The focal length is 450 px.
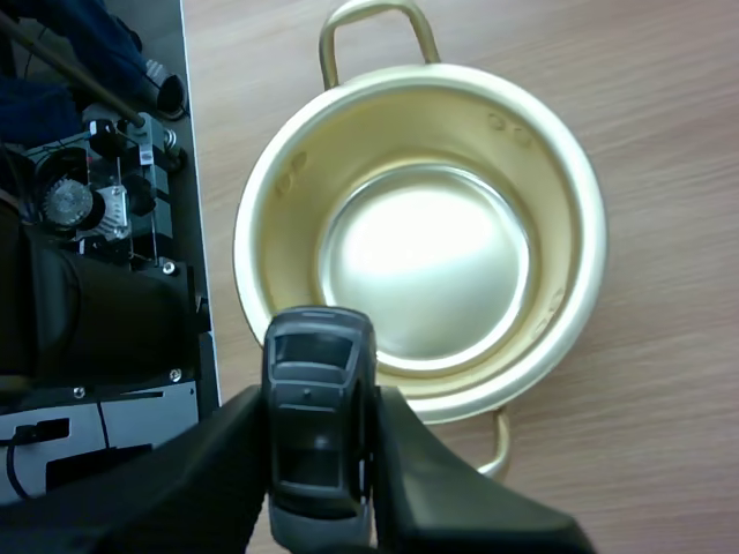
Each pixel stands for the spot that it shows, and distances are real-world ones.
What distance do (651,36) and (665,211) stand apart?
0.386ft

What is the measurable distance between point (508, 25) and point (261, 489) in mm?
320

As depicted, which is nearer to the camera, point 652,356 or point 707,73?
point 652,356

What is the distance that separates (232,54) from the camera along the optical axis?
33.8 cm

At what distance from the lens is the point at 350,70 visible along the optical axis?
31.7 centimetres

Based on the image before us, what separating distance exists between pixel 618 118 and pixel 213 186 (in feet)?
0.894

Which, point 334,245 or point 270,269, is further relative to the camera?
point 334,245

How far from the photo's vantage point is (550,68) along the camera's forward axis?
29.1cm

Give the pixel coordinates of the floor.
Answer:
(199, 219)

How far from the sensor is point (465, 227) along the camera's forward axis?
262 millimetres

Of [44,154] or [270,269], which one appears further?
[44,154]

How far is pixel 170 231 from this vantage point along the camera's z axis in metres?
0.815

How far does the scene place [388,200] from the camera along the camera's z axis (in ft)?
0.901

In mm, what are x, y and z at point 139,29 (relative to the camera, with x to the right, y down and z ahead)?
(-520, -564, 989)

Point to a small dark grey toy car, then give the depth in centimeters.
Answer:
(316,429), 10.0 centimeters

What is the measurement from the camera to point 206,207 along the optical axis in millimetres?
317

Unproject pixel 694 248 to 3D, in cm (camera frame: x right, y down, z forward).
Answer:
(18.5, -1.9, 25.4)

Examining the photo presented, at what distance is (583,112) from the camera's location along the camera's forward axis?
0.281m

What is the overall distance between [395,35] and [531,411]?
0.878ft
